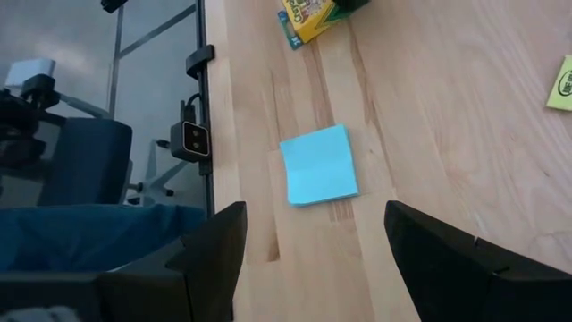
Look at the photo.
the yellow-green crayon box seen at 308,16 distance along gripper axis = 299mm.
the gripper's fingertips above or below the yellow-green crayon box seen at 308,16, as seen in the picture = Below.
